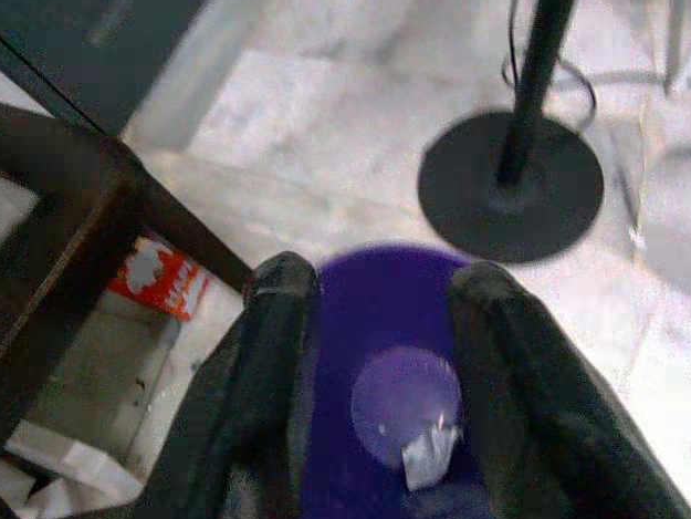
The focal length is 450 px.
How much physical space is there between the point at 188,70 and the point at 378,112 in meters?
0.436

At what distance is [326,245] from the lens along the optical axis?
0.765 metres

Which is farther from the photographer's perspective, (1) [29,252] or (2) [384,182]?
(2) [384,182]

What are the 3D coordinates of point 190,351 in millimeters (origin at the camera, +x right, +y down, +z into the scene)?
(-262, 156, 764)

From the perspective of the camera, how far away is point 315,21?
934mm

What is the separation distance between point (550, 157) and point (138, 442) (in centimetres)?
79.9

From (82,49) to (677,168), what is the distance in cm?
101.3

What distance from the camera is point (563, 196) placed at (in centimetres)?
69.0

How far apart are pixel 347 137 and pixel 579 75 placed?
41.5 cm

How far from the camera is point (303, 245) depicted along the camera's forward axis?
2.539 feet

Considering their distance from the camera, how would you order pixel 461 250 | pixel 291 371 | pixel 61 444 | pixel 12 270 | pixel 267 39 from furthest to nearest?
1. pixel 267 39
2. pixel 461 250
3. pixel 61 444
4. pixel 12 270
5. pixel 291 371

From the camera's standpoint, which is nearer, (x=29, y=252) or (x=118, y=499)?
(x=29, y=252)

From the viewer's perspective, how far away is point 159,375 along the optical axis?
2.473ft

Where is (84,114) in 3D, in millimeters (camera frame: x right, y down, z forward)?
(-488, -271, 841)

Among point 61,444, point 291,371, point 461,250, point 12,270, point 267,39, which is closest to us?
point 291,371

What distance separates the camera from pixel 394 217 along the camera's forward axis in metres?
0.756

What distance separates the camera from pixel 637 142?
0.718m

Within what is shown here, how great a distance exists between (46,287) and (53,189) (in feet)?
0.237

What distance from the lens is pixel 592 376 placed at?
0.065 m

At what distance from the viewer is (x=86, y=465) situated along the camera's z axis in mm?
563

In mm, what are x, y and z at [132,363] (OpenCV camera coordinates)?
(-356, 173, 752)

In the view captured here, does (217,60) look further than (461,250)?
Yes

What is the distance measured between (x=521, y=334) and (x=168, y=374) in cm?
78.3
